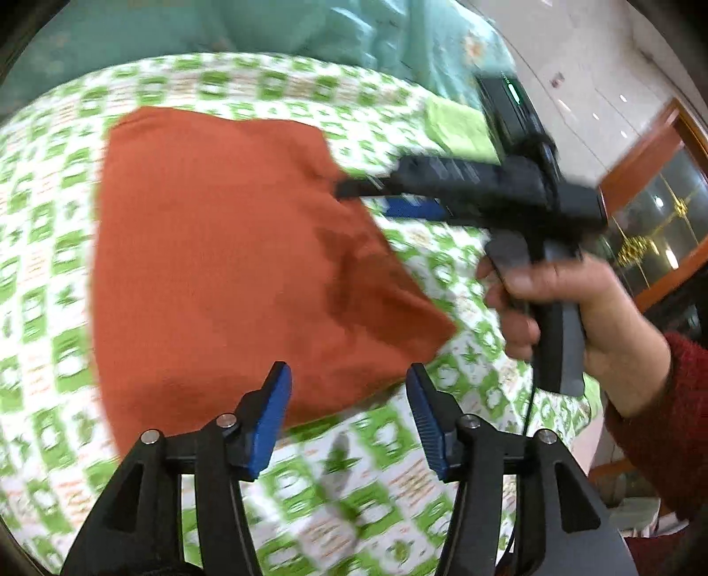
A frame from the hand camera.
(1) Which is farther out, point (x=407, y=138) or the green-checked bedspread at pixel (x=363, y=483)? Return JSON.
Solution: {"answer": "point (x=407, y=138)"}
(2) What's the straight distance from the green-checked bedspread at pixel (x=363, y=483) over to the orange garment at pixel (x=230, y=275)? [cm] Roughly is fine. Return JSON.
Solution: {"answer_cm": 18}
(3) what's the real distance point (x=191, y=383) to point (x=407, y=138)
[cm] Roughly is fine. Return JSON.
Solution: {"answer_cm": 45}
(4) Determine the distance from point (x=350, y=334) to point (x=307, y=286). [cm] Roughly is fine. Return JSON.
Solution: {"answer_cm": 5}
(5) need distance point (x=198, y=353) to point (x=367, y=350)
[cm] Roughly is fine. Return JSON.
Solution: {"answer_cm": 12}
(6) Estimate the distance from the camera to point (x=367, y=350). [cm] Roughly is fine. Return JSON.
Solution: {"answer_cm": 20}
(7) Next: point (x=350, y=334) or point (x=198, y=353), which is closer to the camera? Return JSON.
Solution: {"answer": "point (x=198, y=353)"}
